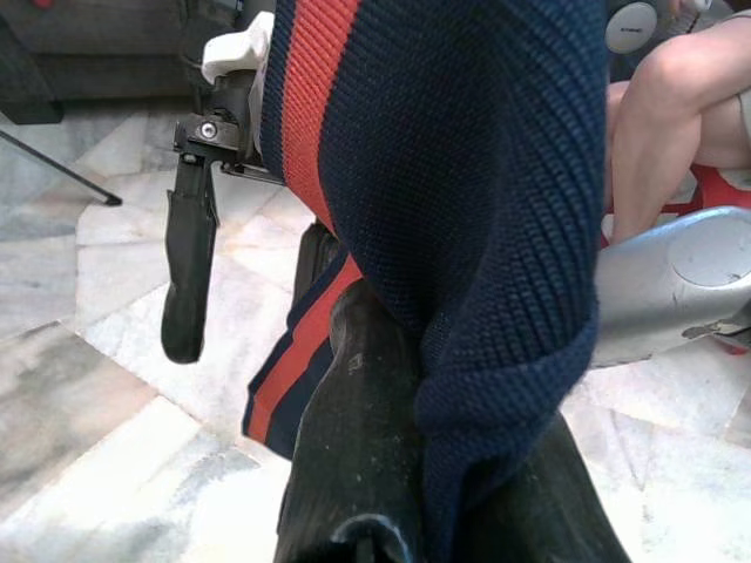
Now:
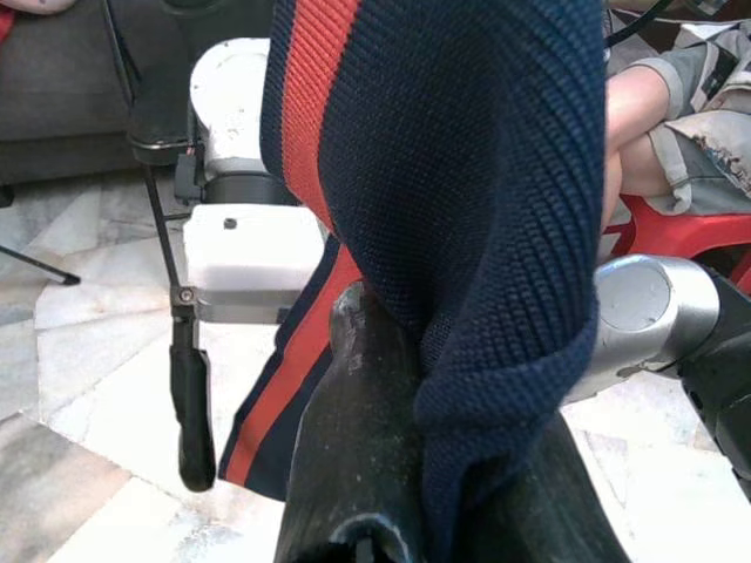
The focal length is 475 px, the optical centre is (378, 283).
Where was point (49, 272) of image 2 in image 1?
[93, 191]
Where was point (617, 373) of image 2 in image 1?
[683, 333]
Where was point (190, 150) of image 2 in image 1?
moved
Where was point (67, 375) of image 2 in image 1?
[103, 292]
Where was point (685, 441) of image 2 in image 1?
[716, 433]
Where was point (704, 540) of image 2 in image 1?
[724, 532]
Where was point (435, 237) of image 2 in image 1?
on the gripper
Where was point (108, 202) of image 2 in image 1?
[154, 128]
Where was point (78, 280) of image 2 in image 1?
[119, 202]
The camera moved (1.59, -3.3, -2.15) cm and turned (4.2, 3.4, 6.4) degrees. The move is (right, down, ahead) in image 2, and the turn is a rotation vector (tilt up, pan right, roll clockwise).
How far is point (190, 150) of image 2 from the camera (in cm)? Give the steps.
Same point in image 1: it moved, so can't triangulate
Depth by eye ≈ 22.2 cm
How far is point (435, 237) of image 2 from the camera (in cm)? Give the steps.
Same point in image 1: it moves with the camera, so can't triangulate
Depth by eye ≈ 6.4 cm
